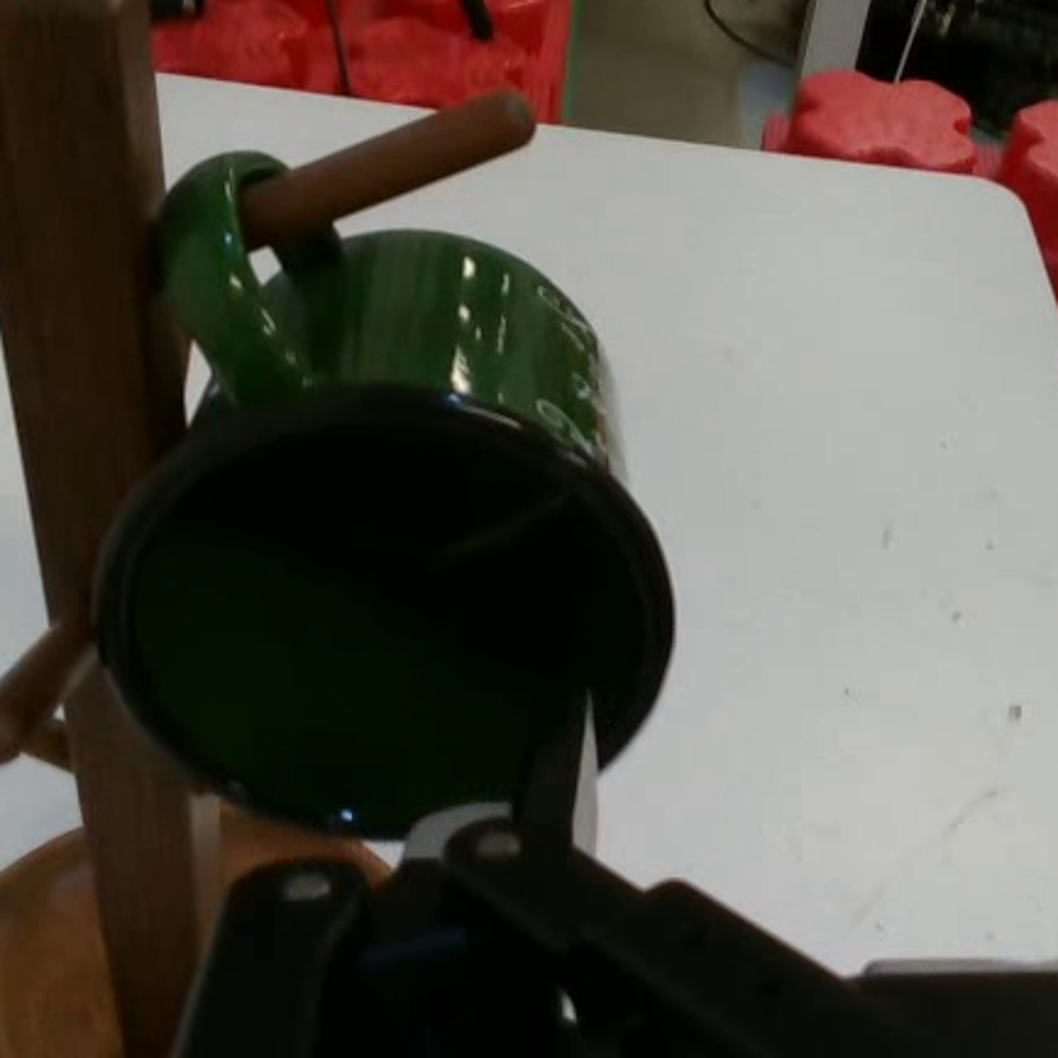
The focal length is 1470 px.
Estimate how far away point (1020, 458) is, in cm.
65.7
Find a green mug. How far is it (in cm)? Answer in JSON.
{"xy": [387, 558], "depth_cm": 28.9}
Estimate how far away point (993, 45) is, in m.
2.045
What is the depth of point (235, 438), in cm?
21.6
